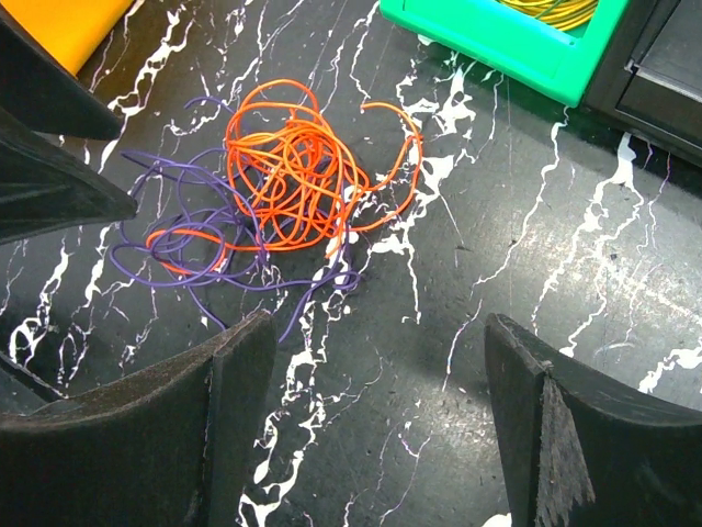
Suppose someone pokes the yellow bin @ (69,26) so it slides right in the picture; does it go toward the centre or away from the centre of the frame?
toward the centre
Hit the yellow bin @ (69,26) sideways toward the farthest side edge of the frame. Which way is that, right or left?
right
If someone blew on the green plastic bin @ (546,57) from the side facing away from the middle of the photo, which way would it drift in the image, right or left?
left
